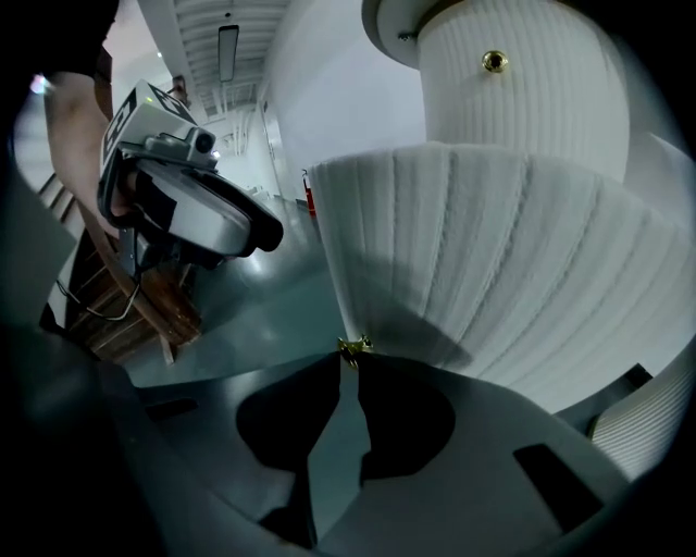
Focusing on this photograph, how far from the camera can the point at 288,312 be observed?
664 mm

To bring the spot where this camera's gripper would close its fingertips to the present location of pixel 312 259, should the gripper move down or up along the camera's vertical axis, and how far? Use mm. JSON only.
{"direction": "up", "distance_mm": 140}

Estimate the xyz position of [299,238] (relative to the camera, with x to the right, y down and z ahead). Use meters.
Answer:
(-0.386, -0.280, 1.276)

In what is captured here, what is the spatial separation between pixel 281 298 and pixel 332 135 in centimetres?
126.6

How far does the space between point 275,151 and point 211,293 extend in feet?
9.017

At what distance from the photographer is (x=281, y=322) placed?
630 millimetres

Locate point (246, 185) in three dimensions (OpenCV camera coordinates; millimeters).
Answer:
(-3988, -3471, 5431)

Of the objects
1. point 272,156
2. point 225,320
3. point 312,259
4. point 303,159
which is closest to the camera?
point 225,320

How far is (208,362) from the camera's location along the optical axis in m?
0.484

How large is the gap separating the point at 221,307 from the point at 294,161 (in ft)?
6.634

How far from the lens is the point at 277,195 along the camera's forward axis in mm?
3513

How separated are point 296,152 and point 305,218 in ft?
2.950

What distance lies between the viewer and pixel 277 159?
2.418 metres

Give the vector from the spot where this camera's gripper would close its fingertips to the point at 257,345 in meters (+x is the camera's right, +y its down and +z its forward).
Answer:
(-0.331, 0.215, 0.436)

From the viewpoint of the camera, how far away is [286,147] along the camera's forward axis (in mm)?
1880

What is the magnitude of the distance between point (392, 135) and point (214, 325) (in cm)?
129.8

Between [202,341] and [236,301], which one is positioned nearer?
[202,341]

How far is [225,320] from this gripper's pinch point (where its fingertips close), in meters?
0.812

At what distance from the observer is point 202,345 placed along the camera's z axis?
0.548 meters

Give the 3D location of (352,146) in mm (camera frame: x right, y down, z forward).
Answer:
(35, -874, 966)

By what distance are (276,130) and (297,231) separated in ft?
6.454

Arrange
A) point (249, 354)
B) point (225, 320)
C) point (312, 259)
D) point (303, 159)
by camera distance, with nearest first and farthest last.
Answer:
1. point (249, 354)
2. point (225, 320)
3. point (312, 259)
4. point (303, 159)

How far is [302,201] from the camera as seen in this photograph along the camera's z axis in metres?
2.262

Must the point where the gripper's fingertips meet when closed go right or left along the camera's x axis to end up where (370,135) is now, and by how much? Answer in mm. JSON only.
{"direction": "right", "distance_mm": 141}

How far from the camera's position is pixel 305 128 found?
1.324 m

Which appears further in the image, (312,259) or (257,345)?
(312,259)
